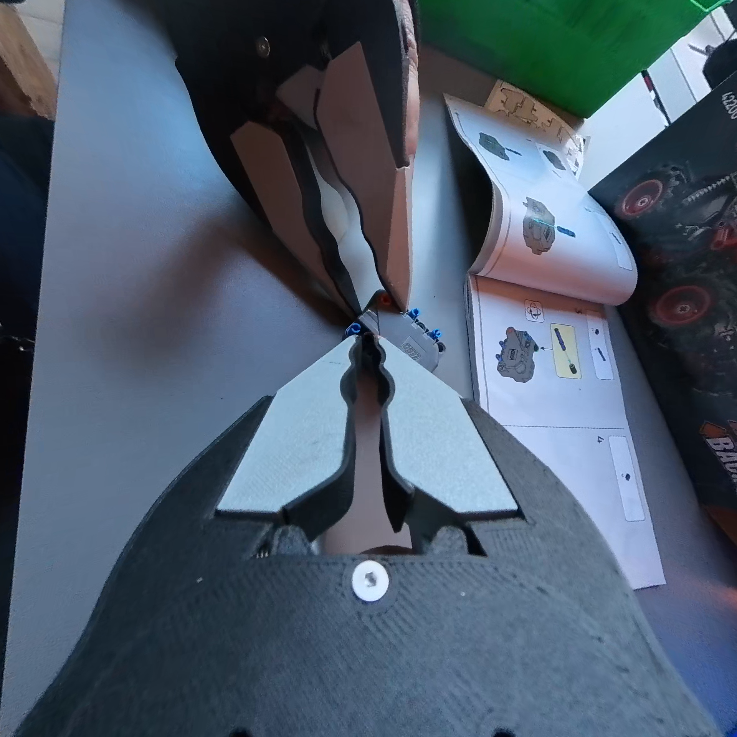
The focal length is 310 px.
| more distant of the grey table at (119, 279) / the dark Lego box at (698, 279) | dark Lego box |
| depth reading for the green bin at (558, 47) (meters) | 0.264 |
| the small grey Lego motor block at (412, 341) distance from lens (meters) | 0.161 |
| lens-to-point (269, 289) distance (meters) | 0.169 |
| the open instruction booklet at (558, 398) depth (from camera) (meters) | 0.209 |
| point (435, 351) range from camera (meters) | 0.163 |
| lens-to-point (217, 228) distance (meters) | 0.168 |
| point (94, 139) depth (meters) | 0.160 |
